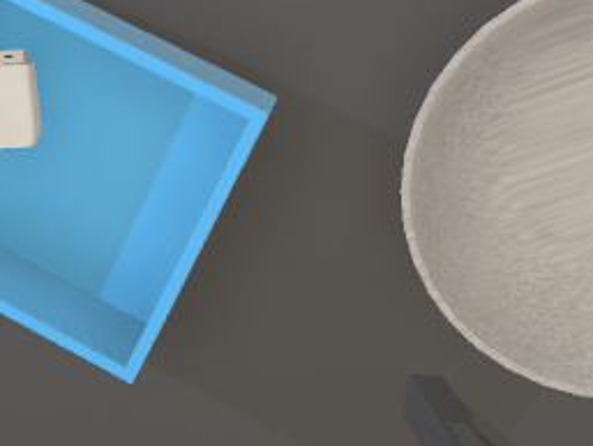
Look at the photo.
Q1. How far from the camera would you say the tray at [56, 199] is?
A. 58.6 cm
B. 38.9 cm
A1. B

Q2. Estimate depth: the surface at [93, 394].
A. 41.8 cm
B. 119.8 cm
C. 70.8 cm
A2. A

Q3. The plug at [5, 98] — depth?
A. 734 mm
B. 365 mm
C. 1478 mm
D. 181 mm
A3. B

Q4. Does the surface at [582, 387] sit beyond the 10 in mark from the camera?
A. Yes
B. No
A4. A

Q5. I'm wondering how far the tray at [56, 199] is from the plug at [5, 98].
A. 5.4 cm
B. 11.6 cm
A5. A

